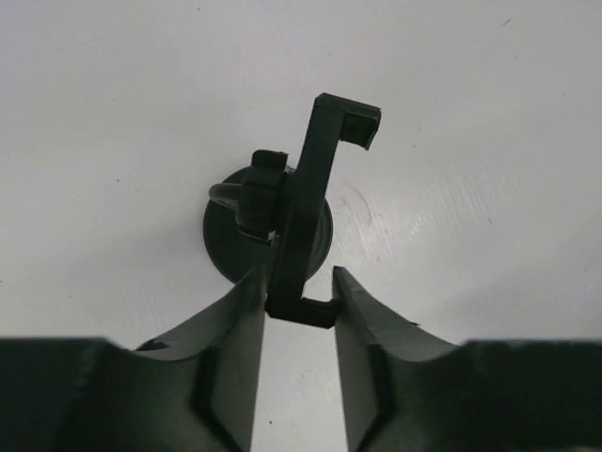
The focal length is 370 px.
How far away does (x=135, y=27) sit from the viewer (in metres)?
0.32

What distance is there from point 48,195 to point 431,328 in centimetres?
35.6

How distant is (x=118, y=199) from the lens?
1.037 ft

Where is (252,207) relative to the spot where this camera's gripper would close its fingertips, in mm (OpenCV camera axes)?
(-16, -26, -21)

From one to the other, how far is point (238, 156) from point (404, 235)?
16.7cm

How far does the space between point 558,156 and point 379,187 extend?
0.18m

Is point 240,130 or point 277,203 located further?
point 240,130

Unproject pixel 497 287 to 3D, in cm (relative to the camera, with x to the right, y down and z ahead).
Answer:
(18.3, 5.2, 34.5)

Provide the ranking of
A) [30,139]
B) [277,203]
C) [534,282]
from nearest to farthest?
[277,203]
[30,139]
[534,282]

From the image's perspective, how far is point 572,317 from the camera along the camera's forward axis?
1.150 ft

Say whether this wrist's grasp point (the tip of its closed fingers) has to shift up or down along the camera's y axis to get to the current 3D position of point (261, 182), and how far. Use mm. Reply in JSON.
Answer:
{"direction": "up", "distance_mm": 34}

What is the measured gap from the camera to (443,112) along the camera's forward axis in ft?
1.14

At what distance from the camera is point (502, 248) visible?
34.7 cm

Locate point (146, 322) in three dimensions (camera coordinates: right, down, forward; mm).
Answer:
(-134, 77, 313)

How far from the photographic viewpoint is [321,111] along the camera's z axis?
126 millimetres

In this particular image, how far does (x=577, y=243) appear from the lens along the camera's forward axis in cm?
35.5

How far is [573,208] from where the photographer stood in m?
0.36

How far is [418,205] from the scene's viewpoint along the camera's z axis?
13.43 inches

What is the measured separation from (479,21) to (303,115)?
0.20m

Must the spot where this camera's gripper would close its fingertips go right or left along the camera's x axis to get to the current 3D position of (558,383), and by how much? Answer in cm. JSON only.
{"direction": "right", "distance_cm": 2.4}

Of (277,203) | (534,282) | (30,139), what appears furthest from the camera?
(534,282)

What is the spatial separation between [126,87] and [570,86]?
42.2 centimetres

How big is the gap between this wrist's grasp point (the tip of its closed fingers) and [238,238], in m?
0.17

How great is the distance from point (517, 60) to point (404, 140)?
14.3 centimetres

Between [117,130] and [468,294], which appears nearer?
[117,130]

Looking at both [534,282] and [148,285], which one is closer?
[148,285]

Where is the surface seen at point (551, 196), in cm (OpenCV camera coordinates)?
(24.1, -3.4, 35.4)
